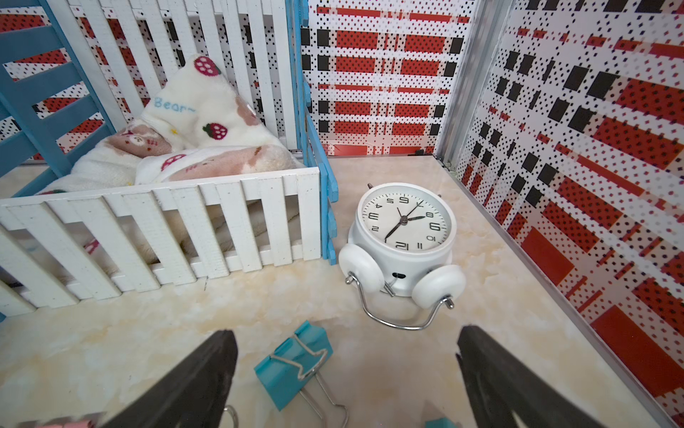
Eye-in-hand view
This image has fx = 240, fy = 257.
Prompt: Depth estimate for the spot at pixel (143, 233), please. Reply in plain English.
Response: In camera coordinates, the spot at pixel (143, 233) has a depth of 19.5 cm.

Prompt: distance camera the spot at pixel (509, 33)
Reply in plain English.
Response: Along the camera's viewing axis, the spot at pixel (509, 33) is 36.8 cm out.

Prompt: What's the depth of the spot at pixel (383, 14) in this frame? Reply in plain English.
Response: The spot at pixel (383, 14) lies at roughly 37.9 cm from the camera.

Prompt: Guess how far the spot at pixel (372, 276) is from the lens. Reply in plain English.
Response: In camera coordinates, the spot at pixel (372, 276) has a depth of 20.5 cm.

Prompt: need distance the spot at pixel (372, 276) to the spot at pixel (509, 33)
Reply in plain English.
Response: The vector from the spot at pixel (372, 276) to the spot at pixel (509, 33) has a length of 41.7 cm.

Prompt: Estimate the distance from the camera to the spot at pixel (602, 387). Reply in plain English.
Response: Relative to the camera, the spot at pixel (602, 387) sits at a depth of 18.6 cm.

